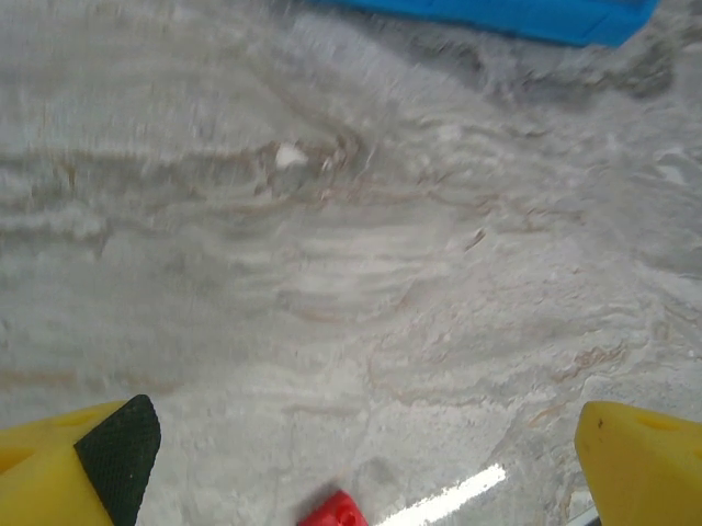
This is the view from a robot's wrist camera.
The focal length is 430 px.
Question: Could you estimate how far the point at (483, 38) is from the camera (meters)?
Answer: 0.389

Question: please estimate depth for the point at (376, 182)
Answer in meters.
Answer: 0.313

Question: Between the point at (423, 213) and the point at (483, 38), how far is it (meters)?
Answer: 0.195

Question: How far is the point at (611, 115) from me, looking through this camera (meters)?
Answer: 0.407

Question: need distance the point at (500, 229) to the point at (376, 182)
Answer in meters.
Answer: 0.103

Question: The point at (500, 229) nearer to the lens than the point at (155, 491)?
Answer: no

